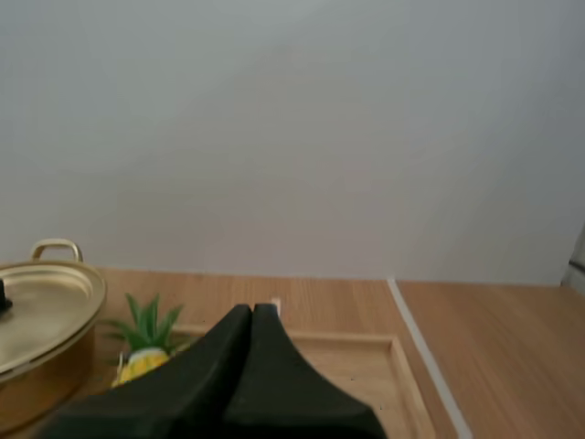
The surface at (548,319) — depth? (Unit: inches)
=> I'd estimate 17.8 in.
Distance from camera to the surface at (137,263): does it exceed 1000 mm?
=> no
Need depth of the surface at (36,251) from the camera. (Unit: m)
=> The camera is 0.382 m from the surface at (36,251).
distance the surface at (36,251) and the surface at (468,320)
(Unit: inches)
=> Close to 20.2 in.
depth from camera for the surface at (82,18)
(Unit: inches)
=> Somewhere near 15.2 in.
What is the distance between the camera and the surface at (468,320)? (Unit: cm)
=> About 44.2 cm.
